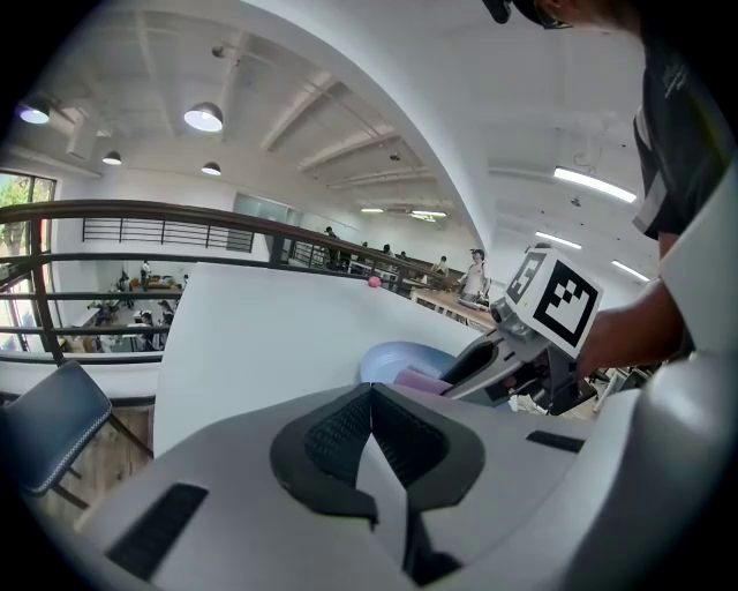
### Please tell me the depth of the surface at <488, 245> as seen from the camera. I need it in metres. Roughly is fine.
The z-distance from the camera to the surface at <488, 245> is 4.4 meters.

### What's the z-distance of the surface at <351, 232> from the camera, in metres? Roughly is fine.
The estimated depth of the surface at <351, 232> from the camera is 6.2 meters.

### Depth to the surface at <227, 217>, please. I need it in metres. Roughly is fine.
The image puts the surface at <227, 217> at a depth of 0.6 meters.

### Estimate the camera's range to the surface at <340, 308>. I need it in metres. Roughly is fine.
The depth at the surface at <340, 308> is 0.6 meters.

### Depth of the surface at <332, 195> from the viewer, in metres? Roughly is fine.
The distance from the camera to the surface at <332, 195> is 6.2 meters.

### The surface at <254, 391> vs the surface at <459, 262>, which is nearer the lens?
Of the surface at <254, 391> and the surface at <459, 262>, the shallower in depth is the surface at <254, 391>.

